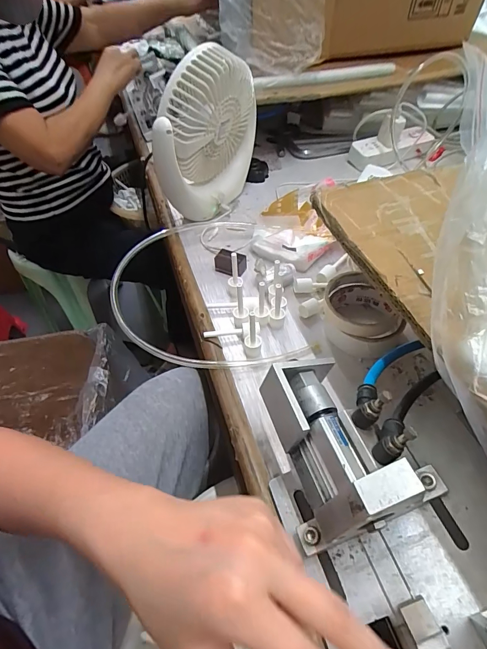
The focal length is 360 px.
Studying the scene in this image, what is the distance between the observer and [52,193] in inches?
30.80

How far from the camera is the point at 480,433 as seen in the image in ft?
0.659

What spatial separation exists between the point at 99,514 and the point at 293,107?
2.680 feet

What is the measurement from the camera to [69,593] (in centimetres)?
35.4

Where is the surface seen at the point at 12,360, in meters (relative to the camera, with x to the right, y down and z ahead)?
(-0.502, 0.078, 0.791)

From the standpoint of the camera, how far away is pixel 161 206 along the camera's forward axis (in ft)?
2.004

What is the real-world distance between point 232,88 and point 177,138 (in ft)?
0.318

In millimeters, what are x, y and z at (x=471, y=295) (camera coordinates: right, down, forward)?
(127, -16, 203)

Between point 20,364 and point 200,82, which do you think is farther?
point 20,364

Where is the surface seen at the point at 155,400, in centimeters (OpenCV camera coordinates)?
(-10.3, 8.9, 42.8)

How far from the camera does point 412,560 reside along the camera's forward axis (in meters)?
0.250

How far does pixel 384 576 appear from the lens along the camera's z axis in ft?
0.820

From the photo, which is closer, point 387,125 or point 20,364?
point 387,125

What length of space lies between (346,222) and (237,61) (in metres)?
0.310

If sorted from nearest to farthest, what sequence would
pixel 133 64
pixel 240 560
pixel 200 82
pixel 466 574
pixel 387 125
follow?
pixel 240 560, pixel 466 574, pixel 200 82, pixel 387 125, pixel 133 64

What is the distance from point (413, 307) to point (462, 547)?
0.164 metres

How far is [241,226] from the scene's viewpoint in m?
0.559

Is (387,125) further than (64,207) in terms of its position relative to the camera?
No

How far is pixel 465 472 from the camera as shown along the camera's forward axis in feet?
0.884

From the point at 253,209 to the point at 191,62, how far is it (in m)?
0.226

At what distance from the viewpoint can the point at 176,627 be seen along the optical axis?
0.165m

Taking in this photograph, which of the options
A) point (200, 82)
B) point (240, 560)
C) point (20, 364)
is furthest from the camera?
point (20, 364)

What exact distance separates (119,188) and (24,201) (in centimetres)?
25.8
